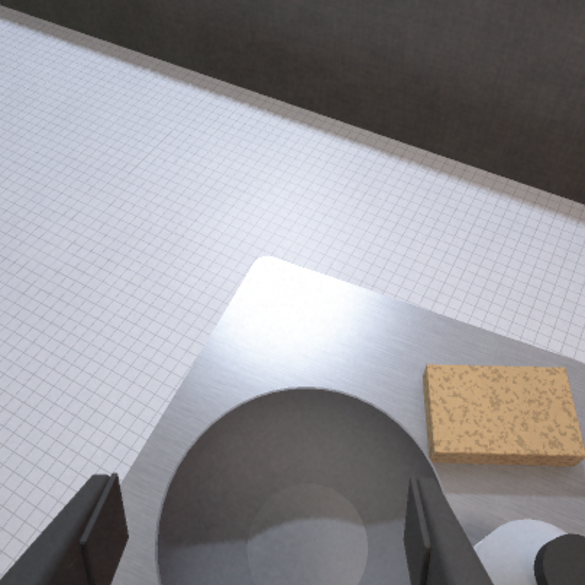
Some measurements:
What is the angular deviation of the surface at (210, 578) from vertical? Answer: roughly 45 degrees
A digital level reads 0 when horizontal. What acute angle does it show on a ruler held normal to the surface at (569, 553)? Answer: roughly 90 degrees
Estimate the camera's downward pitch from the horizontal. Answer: roughly 56 degrees
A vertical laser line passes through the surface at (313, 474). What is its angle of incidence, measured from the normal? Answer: roughly 34 degrees
